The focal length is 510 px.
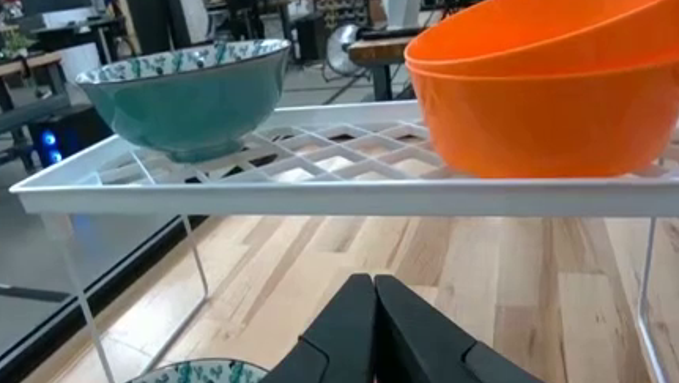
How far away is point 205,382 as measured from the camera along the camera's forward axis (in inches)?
10.90

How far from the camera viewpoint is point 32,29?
9.415ft

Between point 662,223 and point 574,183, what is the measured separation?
0.29 meters

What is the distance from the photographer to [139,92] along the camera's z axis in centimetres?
25.3

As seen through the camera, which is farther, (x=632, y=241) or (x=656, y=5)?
(x=632, y=241)

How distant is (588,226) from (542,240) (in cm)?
4.6

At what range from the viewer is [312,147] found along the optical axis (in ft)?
0.94

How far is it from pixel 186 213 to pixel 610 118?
18.4 cm

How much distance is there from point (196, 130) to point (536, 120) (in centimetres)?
17.1

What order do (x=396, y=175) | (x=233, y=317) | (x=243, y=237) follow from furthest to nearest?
(x=243, y=237)
(x=233, y=317)
(x=396, y=175)

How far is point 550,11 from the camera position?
10.30 inches

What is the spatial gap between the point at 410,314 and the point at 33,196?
0.827 ft

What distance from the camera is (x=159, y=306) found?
0.41m

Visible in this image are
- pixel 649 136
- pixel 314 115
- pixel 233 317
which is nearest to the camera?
pixel 649 136

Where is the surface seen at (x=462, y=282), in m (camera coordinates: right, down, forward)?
(0.092, 0.069, 0.383)

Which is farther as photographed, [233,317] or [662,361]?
[233,317]

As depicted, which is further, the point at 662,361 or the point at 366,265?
the point at 366,265

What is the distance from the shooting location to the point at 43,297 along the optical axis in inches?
79.52

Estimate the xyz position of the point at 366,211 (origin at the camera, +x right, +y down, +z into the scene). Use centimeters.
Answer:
(1.1, 0.9, 22.1)

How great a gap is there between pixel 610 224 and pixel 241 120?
1.060 feet

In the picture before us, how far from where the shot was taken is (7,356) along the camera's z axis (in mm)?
365

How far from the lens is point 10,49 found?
104.75 inches

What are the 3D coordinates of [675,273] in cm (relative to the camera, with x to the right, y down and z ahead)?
(23.8, 5.8, 36.0)
